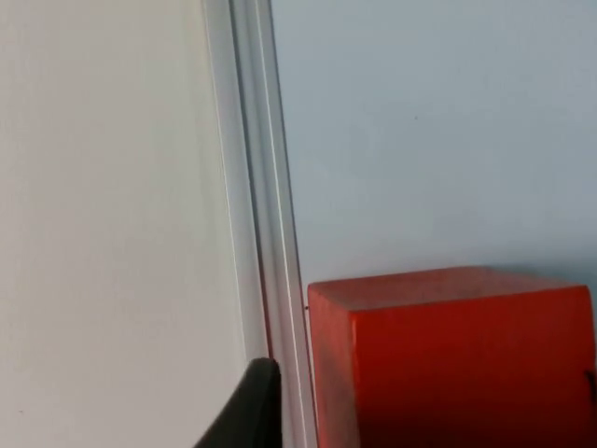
Need depth of the surface at (286, 167) from the camera.
Answer:
Maybe 163mm.
Need depth of the surface at (68, 64) from the camera.
Answer:
Maybe 158mm.
Need depth of the surface at (409, 110) from the camera.
Answer:
Maybe 170mm.
Need depth of the surface at (583, 40) from the camera.
Answer:
Maybe 182mm.
Need depth of the surface at (395, 45) from the camera.
Answer:
Maybe 170mm.
